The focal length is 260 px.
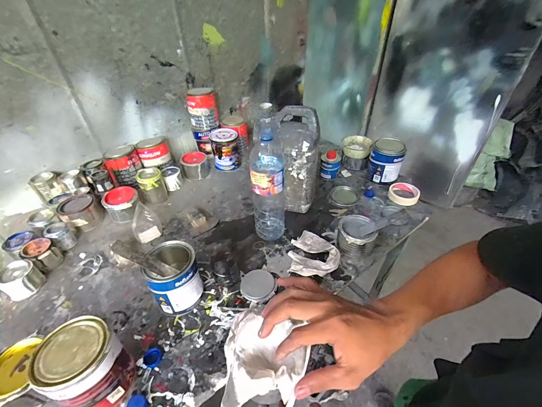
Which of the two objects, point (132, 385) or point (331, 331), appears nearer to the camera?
point (331, 331)

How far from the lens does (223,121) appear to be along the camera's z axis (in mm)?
1081

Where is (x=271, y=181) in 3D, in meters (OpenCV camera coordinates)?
(0.001, -0.052, 0.620)

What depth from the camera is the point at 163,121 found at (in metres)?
1.027

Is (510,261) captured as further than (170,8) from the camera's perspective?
No

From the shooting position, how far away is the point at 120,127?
3.066 feet

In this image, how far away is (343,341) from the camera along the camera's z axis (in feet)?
0.853

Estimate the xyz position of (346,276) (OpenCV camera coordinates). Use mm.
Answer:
(188, 182, 642)

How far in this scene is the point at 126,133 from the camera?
3.135ft

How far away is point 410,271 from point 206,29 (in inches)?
73.20

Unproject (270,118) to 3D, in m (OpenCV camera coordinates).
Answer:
(-0.001, -0.225, 0.689)

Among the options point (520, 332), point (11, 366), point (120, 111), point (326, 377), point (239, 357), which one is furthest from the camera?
point (520, 332)

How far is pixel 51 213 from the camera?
2.542 feet

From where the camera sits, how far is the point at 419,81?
1.657 metres

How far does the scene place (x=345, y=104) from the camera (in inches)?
94.05

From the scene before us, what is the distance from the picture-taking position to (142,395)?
0.459 meters

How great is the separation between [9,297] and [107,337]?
39.2 centimetres

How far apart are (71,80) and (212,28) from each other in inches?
20.25

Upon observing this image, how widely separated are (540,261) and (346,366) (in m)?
0.271

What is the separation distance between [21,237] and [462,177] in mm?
2266

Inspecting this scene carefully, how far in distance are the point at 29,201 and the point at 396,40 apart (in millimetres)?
1935

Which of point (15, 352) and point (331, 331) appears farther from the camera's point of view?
point (15, 352)

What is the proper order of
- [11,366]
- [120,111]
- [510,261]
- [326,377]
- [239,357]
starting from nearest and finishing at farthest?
1. [326,377]
2. [239,357]
3. [510,261]
4. [11,366]
5. [120,111]
